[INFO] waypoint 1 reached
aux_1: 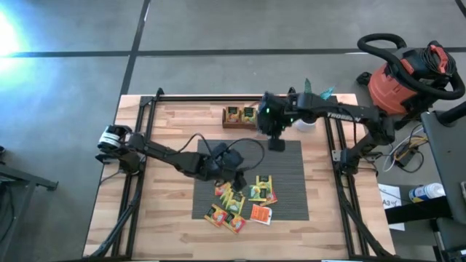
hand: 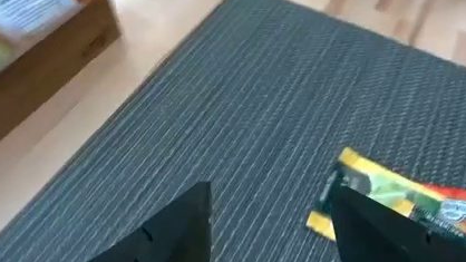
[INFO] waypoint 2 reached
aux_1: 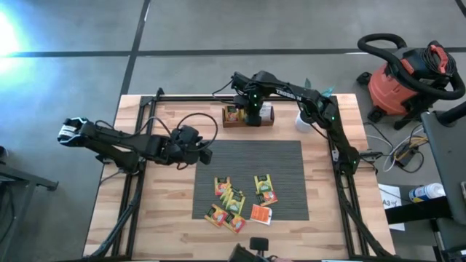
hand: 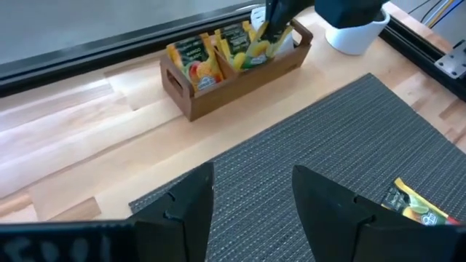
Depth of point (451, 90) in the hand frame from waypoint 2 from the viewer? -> 47.6cm.
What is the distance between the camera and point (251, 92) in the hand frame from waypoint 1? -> 30.7cm.
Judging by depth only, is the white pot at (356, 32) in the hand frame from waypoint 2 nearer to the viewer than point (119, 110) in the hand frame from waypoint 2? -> No.
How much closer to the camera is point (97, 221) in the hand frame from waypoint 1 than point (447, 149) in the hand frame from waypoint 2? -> 14.7cm.
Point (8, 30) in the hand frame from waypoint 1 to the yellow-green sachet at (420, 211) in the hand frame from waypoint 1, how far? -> 33.8cm.
